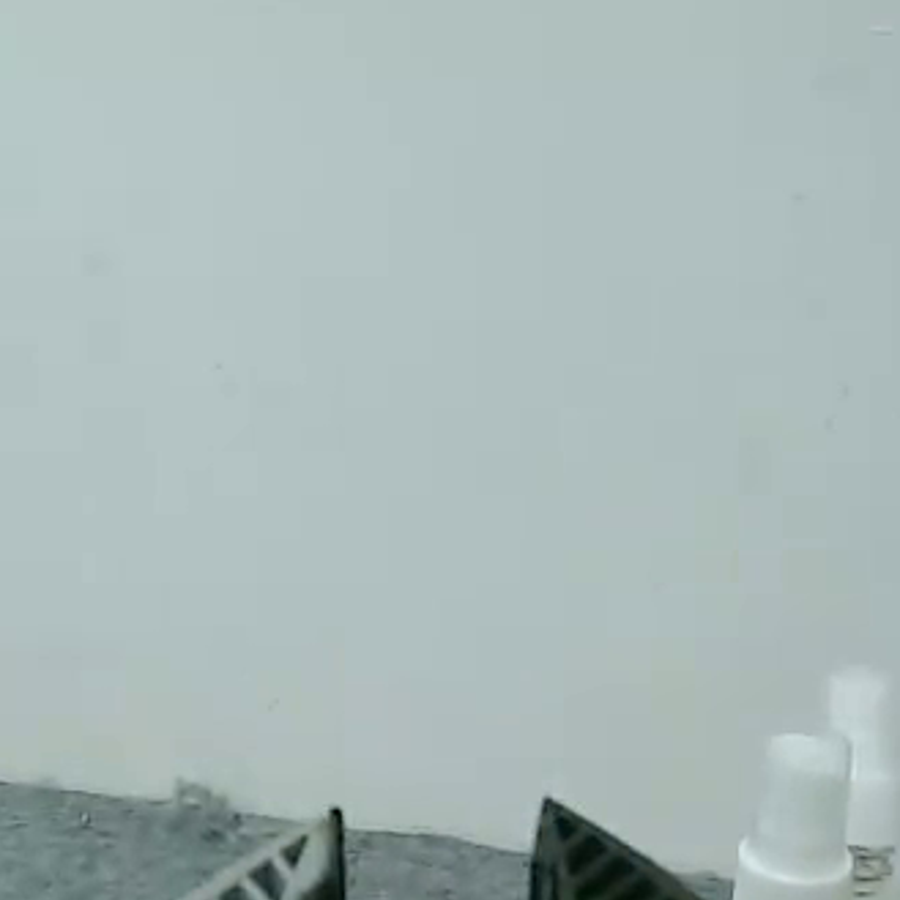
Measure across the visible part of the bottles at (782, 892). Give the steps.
Physical size ≈ 2.3 cm
Endpoints: (732, 897), (852, 886)
Size in pixels = √((852 − 732)² + (897 − 886)²) = 121 px
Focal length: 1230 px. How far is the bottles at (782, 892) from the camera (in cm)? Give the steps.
Depth = focal length × physical size ÷ size in pixels = 1230 × 2.3 ÷ 121 = 23.4 cm
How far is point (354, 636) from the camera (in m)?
0.50
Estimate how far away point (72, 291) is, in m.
0.48
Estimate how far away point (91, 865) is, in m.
0.48
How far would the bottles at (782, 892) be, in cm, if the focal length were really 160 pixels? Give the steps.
Depth = focal length × physical size ÷ size in pixels = 160 × 2.3 ÷ 121 = 3.0 cm
